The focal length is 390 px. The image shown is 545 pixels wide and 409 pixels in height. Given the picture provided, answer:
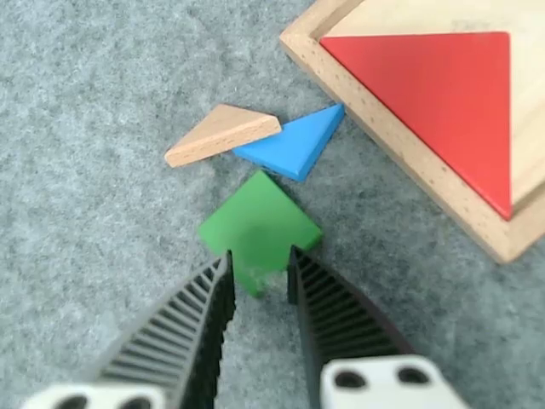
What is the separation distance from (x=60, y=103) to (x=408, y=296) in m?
0.163

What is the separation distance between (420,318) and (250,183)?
73 millimetres

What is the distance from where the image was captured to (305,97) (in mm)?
148

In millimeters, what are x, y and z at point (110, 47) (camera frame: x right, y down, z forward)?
(-67, -67, 170)

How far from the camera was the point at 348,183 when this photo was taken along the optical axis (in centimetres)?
13.7

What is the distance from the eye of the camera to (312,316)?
9.5cm

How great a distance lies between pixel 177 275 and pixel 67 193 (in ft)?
0.197

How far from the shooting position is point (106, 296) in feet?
0.502

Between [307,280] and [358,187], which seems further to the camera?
[358,187]

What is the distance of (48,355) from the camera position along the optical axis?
0.154 m

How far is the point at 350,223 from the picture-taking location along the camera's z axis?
13.6cm

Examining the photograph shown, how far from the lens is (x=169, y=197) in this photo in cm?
15.3

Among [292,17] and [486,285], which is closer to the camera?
[486,285]

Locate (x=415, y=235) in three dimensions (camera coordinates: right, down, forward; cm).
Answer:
(5.2, 1.2, 13.2)

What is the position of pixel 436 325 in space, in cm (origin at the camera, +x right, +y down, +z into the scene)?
(5.7, 4.1, 12.9)

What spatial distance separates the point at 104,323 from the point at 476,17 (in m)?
0.176

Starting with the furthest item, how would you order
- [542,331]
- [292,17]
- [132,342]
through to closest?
[292,17] → [542,331] → [132,342]

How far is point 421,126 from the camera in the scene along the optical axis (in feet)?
0.429

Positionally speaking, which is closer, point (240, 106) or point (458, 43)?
point (458, 43)

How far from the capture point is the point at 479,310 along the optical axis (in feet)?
0.417

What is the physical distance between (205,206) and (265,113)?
0.043 metres

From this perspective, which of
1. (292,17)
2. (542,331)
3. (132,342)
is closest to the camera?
(132,342)

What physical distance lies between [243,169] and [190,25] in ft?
0.219
